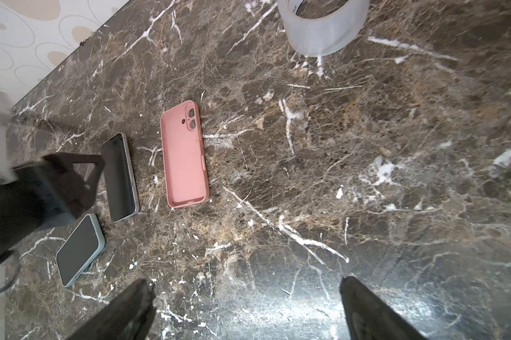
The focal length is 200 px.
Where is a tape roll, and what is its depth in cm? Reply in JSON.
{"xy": [318, 37], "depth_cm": 21.7}
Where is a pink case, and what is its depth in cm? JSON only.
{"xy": [182, 139], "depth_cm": 31.5}
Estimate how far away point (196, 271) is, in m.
0.288
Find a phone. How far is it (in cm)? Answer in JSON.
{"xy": [122, 201], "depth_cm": 35.3}
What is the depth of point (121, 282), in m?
0.349
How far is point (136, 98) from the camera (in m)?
0.373
